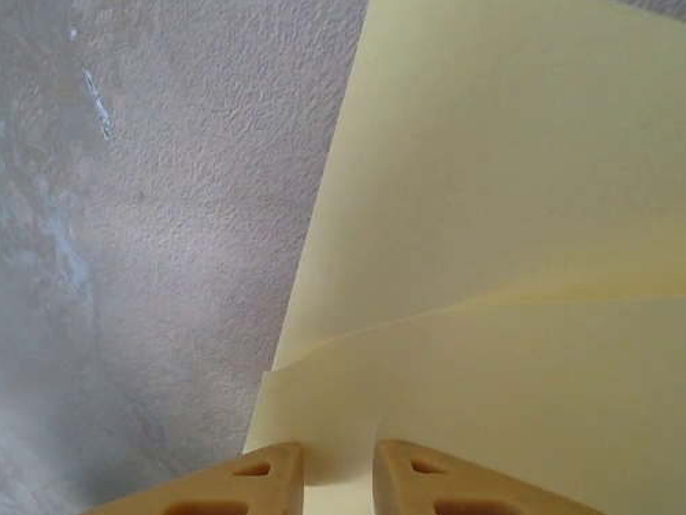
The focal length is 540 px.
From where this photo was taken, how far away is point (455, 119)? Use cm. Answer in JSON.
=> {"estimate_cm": 6.1}
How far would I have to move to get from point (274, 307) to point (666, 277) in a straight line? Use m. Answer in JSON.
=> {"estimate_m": 0.058}
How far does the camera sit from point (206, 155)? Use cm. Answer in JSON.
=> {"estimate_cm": 8.7}
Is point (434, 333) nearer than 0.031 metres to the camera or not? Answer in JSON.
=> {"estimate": false}
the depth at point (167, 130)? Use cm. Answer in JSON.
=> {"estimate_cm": 9.0}
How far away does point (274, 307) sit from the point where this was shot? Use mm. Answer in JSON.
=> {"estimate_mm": 92}
